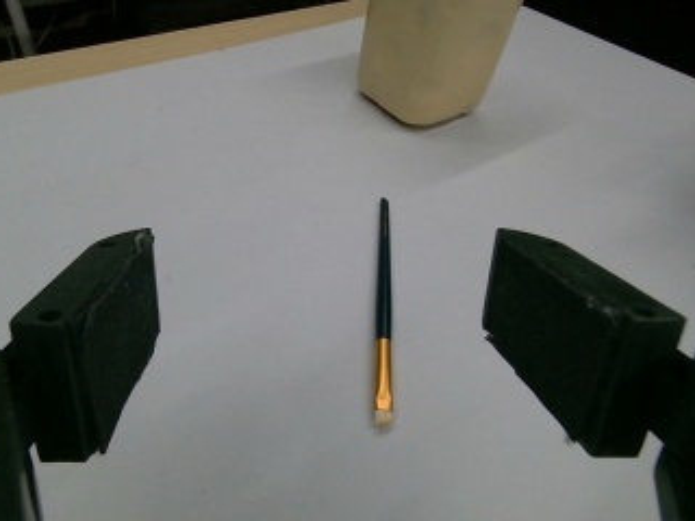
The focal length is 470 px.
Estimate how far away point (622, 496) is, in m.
0.19
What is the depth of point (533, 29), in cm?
53.2
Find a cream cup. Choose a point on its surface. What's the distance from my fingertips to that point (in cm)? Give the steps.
Where the fingertips would meet: pixel (314, 240), depth ≈ 10.8 cm
Cream cup: pixel (433, 55), depth ≈ 31.5 cm
Forward = object depth - fingertip depth = 31.5 - 10.8 = 20.7 cm
Right of the fingertips ≈ 8.9 cm
Down from the fingertips ≈ -13.4 cm
Straight-line distance = √(forward² + right² + down²) = √(20.7² + 8.9² + (-13.4)²) = 26.2 cm
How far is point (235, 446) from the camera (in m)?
0.19
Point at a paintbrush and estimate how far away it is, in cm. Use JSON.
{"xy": [383, 315], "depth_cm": 23.5}
